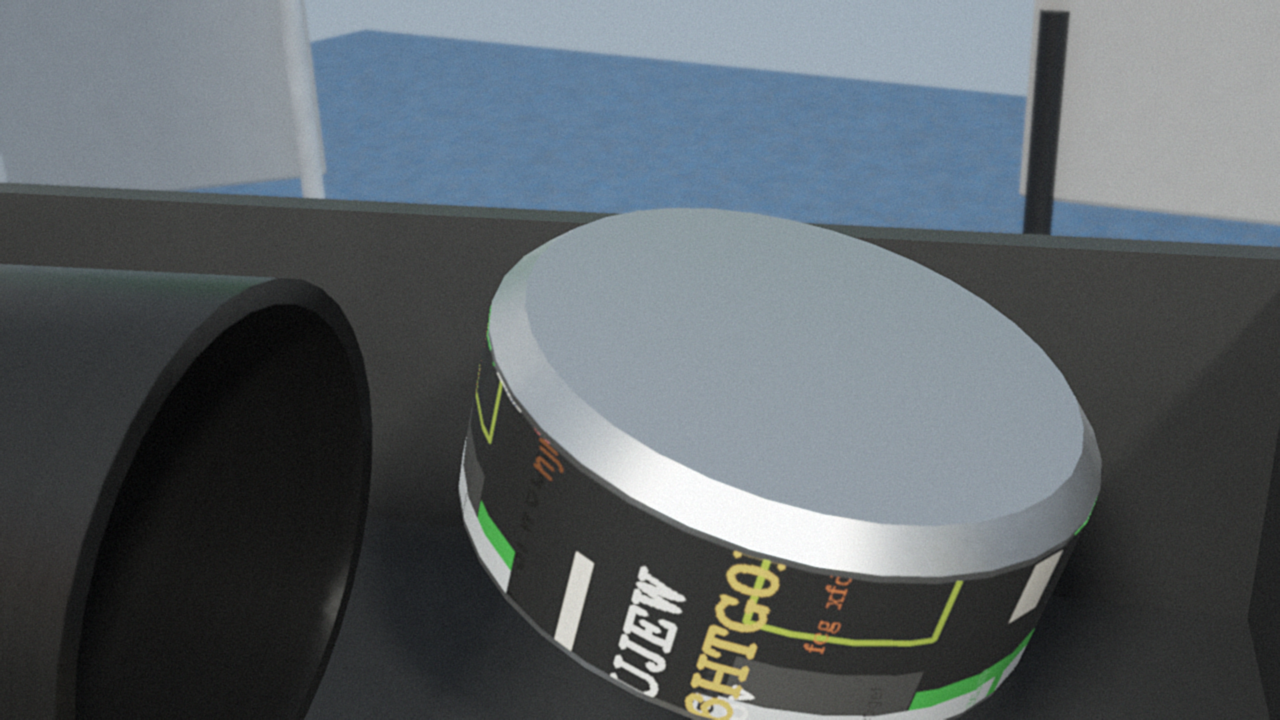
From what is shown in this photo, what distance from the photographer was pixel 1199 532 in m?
0.259

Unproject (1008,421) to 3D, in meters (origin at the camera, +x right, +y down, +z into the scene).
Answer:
(0.048, 0.008, 0.181)

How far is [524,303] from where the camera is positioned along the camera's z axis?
0.589 feet

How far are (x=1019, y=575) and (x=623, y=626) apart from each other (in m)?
0.047

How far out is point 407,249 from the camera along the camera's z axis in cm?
28.1

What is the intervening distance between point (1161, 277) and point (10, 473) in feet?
0.621

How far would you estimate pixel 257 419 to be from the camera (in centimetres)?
18.9

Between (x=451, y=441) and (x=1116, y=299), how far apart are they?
0.138m

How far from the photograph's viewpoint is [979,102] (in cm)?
448.9

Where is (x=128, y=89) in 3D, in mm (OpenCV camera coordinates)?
(-634, -335, 1712)

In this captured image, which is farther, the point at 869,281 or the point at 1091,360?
the point at 1091,360

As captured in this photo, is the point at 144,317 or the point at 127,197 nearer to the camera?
the point at 144,317

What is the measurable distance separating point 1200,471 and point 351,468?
0.514 feet

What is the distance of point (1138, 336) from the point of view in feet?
0.813

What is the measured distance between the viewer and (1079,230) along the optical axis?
326.2cm

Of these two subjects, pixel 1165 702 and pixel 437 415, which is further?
pixel 437 415

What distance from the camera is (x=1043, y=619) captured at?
265 millimetres

